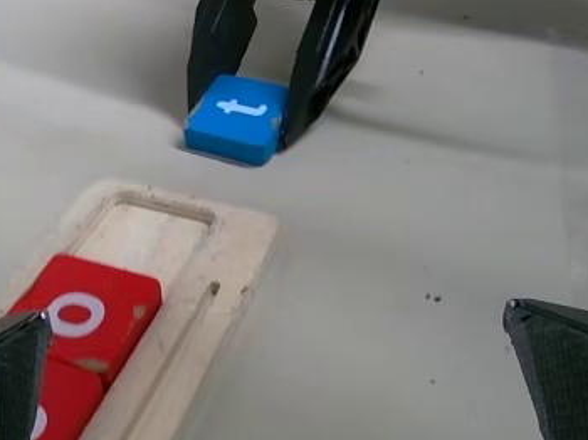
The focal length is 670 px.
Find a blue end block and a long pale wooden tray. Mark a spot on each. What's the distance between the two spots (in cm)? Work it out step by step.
Blue end block: pixel (234, 123), depth ~ 22.4 cm
Long pale wooden tray: pixel (205, 249), depth ~ 19.0 cm
Offset across the image ~ 4.6 cm
Depth offset = 22.4 - 19.0 = 3.4 cm
Total distance = sqrt(offset across the image**2 + depth offset**2) = sqrt(4.6**2 + 3.4**2) = 5.7 cm
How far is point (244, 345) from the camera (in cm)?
17.2
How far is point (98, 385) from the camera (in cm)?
14.8
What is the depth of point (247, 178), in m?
0.220
